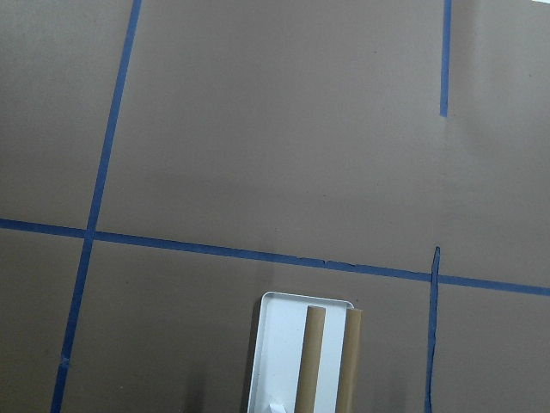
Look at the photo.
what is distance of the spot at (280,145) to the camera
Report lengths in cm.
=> Roughly 48.5 cm.
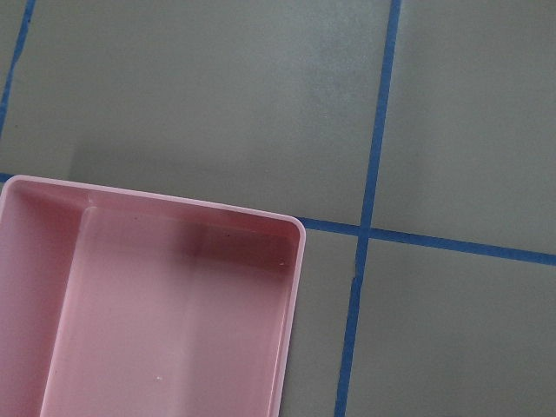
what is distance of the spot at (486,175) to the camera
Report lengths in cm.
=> Roughly 39.8 cm.
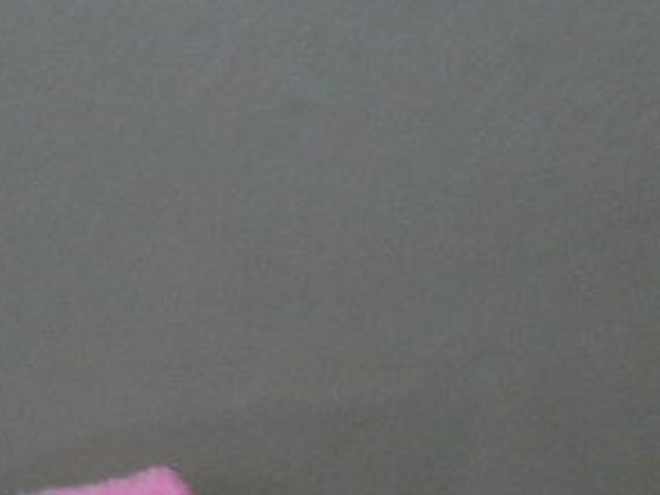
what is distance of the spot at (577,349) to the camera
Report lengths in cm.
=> Roughly 17.5 cm.
